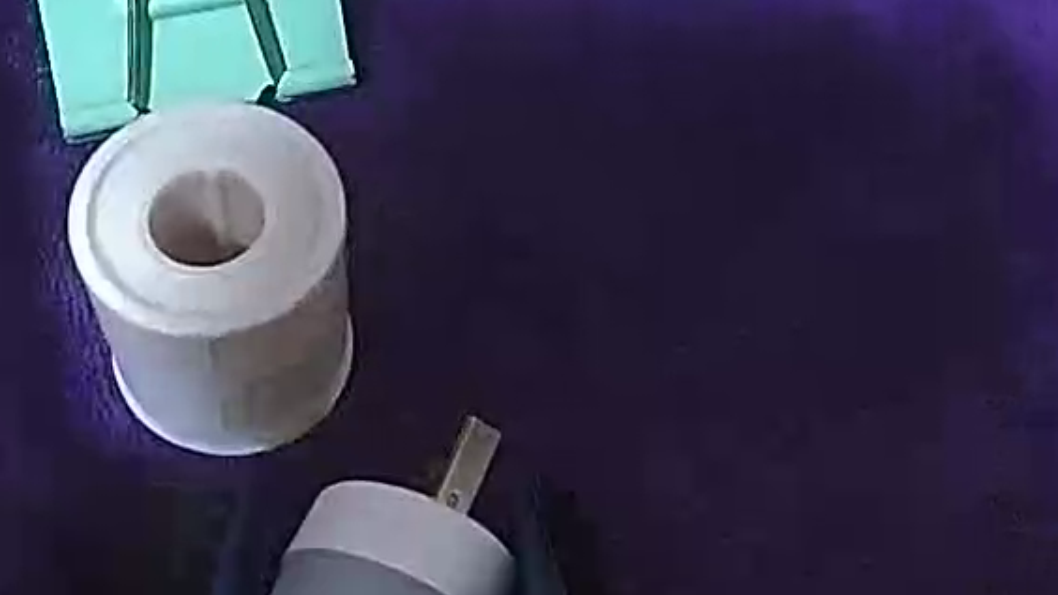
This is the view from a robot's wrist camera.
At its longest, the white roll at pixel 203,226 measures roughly four centimetres.
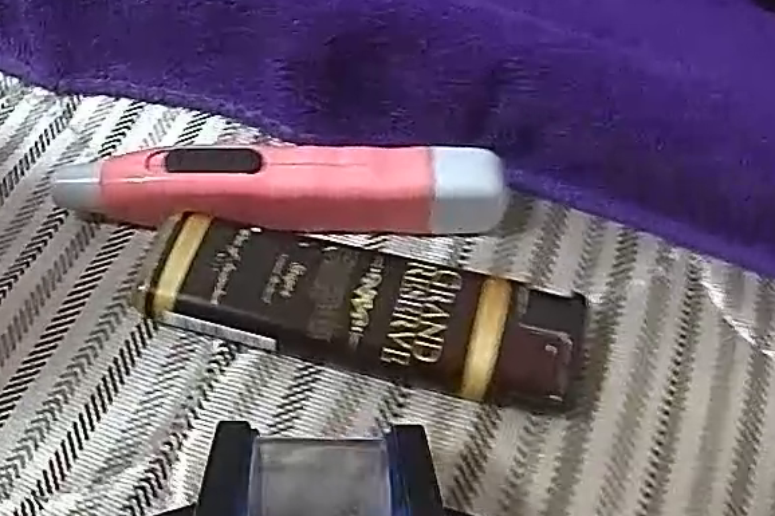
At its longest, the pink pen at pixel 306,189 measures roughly nine centimetres.
